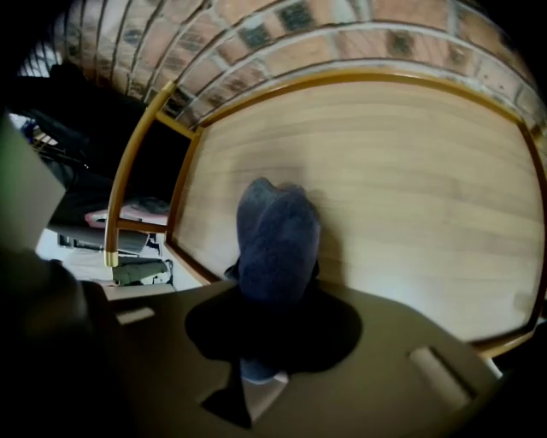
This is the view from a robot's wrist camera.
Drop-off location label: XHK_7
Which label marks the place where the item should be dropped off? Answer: The drop-off location label is XHK_7.
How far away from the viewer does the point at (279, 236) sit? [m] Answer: about 0.065m
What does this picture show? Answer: It shows a soft dark blue item at your gripper, above a pale, wood-edged surface beside a brick wall.
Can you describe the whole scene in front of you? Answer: Your dark gripper is in the lower part of the view, with a soft blue item at it over a light surface that has a wooden rim. A brick wall curves across the top because of the wide lens. On the left there is a curved wooden frame, with dark and cluttered things around it.
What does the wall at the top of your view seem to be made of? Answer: Bricks and mortar
